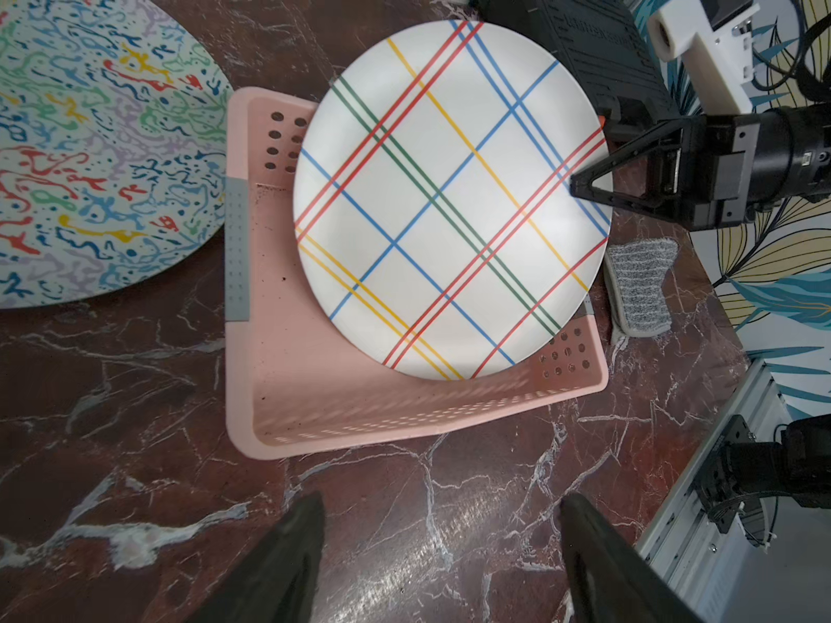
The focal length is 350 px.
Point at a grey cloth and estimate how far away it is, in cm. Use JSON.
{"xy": [642, 286], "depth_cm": 49.1}
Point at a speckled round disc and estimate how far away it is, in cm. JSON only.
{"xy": [50, 162], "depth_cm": 22.0}
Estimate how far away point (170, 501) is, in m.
0.208
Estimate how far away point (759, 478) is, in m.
0.464
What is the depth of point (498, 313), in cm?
30.5
